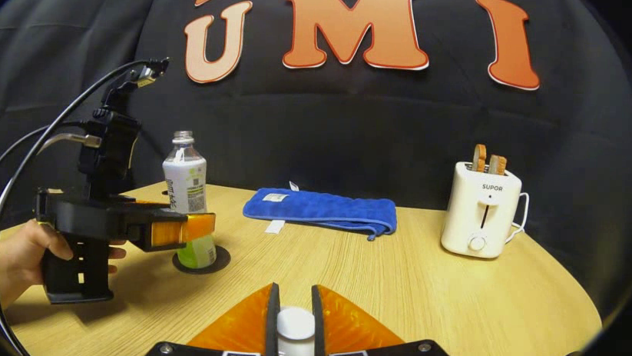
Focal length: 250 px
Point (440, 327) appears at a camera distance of 21.6 centimetres.
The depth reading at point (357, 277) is 33.1 centimetres.
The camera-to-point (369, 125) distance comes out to 59.3 centimetres.
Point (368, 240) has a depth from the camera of 44.8 centimetres.
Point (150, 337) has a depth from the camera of 16.7 centimetres.
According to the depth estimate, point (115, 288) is 23.1 centimetres from the camera.
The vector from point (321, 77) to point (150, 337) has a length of 66.2 centimetres.
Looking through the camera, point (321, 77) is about 59.1 centimetres away.
